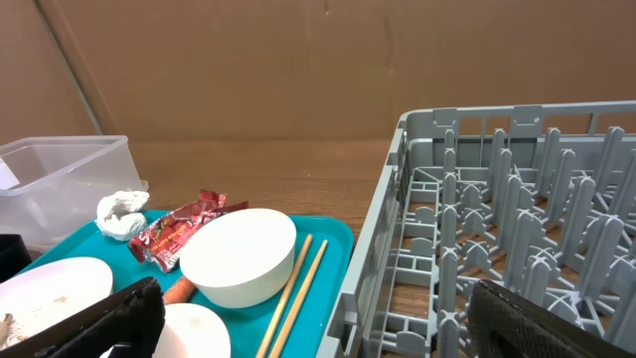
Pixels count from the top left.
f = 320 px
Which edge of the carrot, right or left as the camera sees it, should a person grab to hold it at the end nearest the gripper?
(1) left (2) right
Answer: (2) right
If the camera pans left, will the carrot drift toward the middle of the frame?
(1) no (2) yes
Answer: (2) yes
